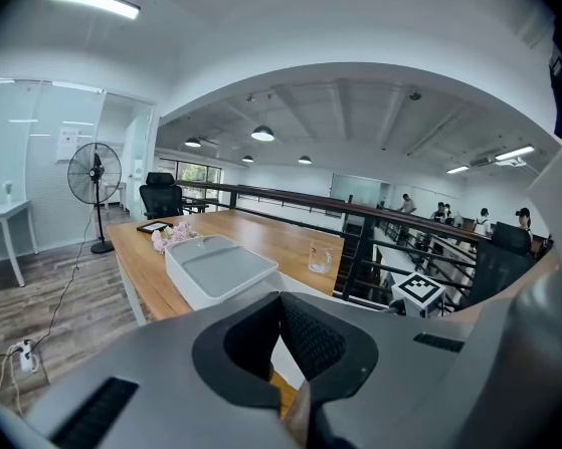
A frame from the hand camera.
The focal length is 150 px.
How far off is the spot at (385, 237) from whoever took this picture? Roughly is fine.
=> Approximately 4.8 meters.
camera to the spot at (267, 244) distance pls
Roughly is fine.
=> Approximately 0.7 meters.
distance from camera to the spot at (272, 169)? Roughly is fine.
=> Approximately 7.1 meters.
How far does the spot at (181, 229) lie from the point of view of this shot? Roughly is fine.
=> Approximately 0.5 meters.
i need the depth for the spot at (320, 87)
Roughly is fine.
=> Approximately 2.9 meters.
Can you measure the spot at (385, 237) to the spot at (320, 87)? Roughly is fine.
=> Approximately 5.1 meters.
